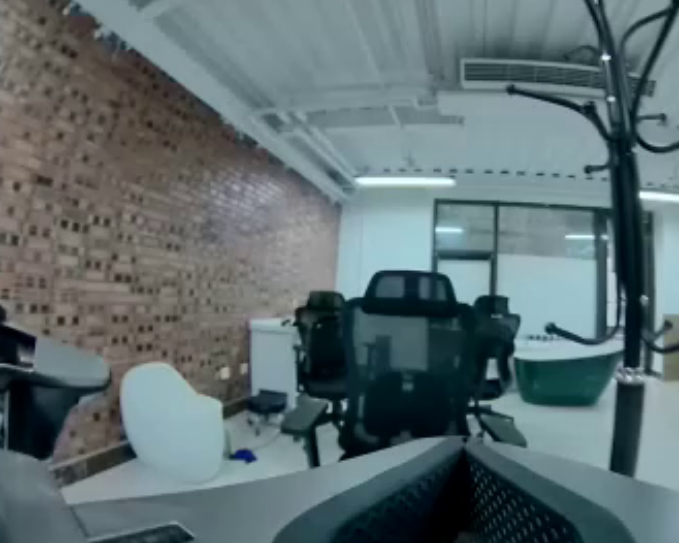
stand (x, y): [626, 230]
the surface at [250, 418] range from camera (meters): 3.15
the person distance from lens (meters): Not in view.
